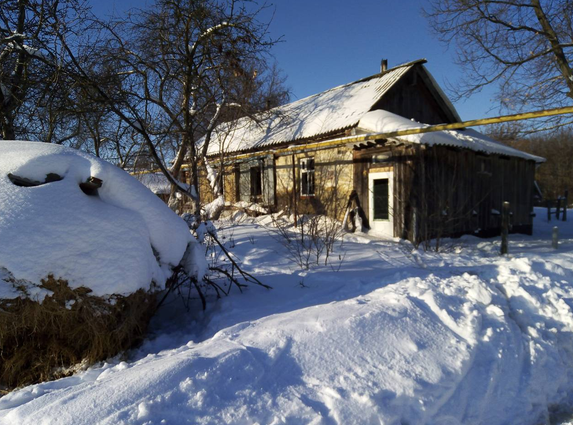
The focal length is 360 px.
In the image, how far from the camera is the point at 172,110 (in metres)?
9.23

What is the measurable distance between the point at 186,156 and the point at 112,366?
8657 millimetres

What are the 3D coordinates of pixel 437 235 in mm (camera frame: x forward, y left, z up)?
(8074, -3343, -500)

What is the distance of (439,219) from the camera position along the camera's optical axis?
7.52 metres

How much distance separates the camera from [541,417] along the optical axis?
3.05 meters

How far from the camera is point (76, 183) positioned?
3281 mm

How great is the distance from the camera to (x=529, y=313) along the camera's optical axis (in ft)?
13.9

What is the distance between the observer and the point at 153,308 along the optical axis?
380 centimetres

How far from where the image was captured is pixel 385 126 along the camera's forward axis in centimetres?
933

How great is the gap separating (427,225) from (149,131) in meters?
6.31

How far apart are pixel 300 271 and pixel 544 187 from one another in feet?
110

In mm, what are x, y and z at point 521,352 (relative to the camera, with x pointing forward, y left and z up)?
(3600, -2316, -1383)

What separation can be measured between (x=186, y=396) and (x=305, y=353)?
1.01 meters

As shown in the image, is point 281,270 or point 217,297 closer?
point 217,297

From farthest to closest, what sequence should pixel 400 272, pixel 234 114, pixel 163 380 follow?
pixel 234 114 → pixel 400 272 → pixel 163 380

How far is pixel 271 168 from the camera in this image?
41.9 ft

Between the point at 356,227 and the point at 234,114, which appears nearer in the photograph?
the point at 356,227

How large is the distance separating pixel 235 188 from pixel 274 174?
109 inches

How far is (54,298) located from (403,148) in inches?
322

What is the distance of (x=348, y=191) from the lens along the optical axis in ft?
35.0

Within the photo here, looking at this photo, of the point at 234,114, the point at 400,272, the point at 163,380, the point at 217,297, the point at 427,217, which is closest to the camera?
the point at 163,380

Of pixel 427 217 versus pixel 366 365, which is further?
pixel 427 217

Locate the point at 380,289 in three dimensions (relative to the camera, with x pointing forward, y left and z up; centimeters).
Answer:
(455, -118, -96)
